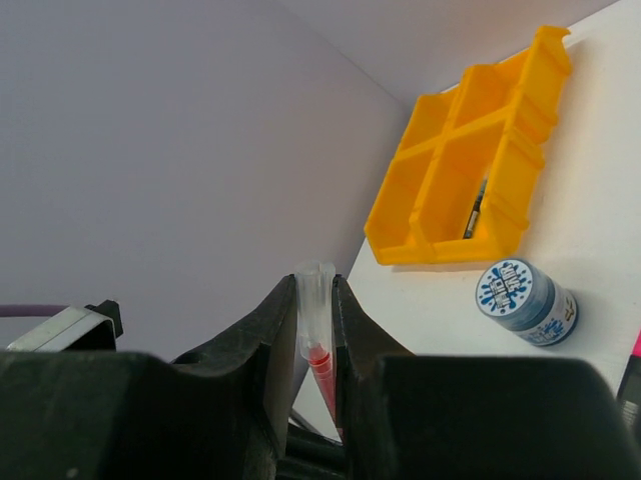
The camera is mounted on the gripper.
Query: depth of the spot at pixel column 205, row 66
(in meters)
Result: 0.709
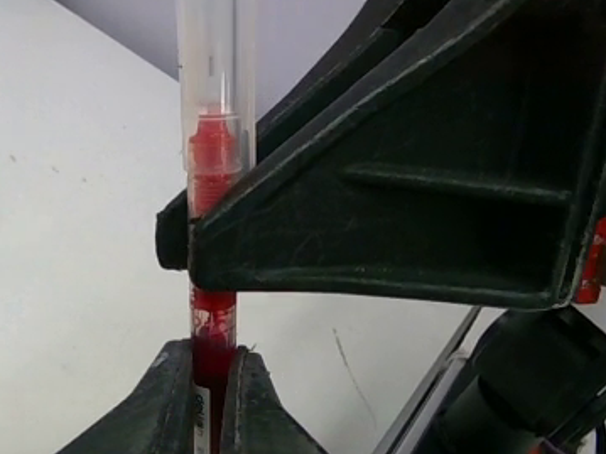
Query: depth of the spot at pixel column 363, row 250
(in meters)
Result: 0.134
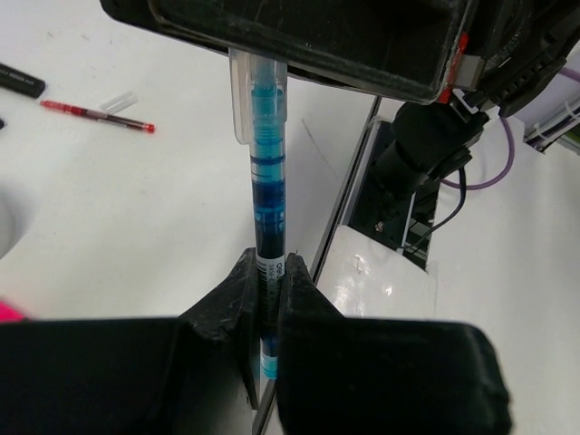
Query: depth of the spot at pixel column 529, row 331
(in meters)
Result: 0.453
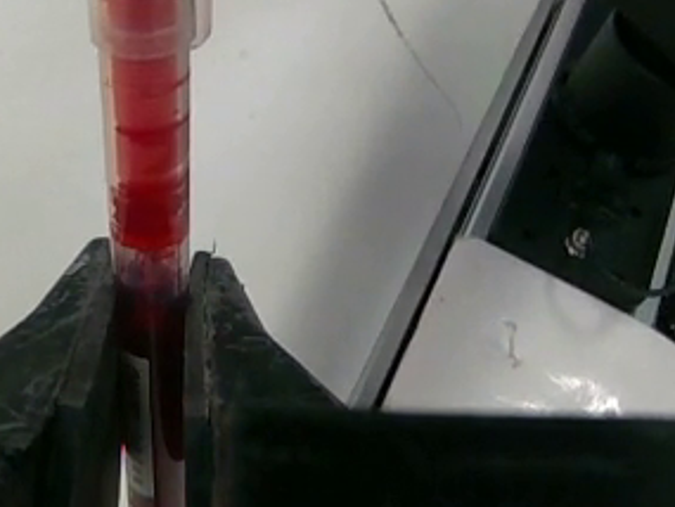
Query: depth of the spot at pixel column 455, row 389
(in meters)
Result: 0.386
